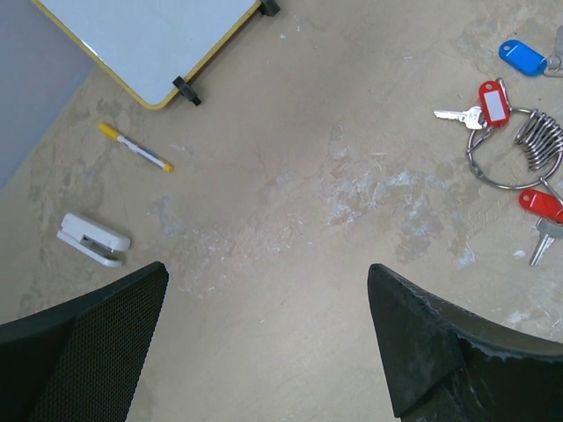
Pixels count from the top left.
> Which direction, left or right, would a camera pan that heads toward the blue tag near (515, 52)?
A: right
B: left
A
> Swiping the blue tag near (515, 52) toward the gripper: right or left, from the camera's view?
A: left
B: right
A
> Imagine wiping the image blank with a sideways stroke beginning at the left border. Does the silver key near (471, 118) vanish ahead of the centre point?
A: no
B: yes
A
